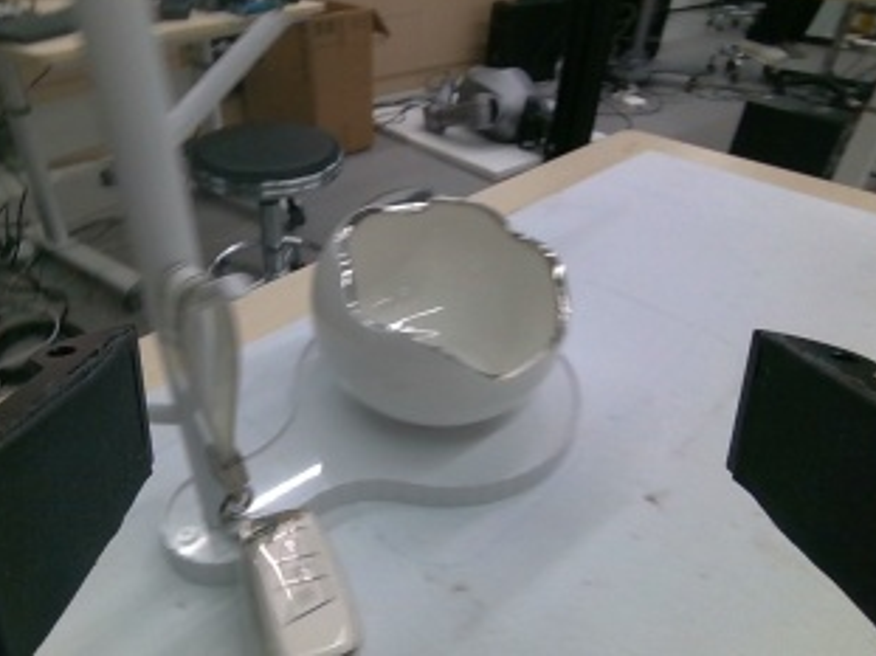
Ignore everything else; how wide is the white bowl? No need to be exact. About 13 cm.
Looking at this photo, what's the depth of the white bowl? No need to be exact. About 37 cm.
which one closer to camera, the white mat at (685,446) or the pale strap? The pale strap.
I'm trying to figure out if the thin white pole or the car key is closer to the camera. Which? The thin white pole.
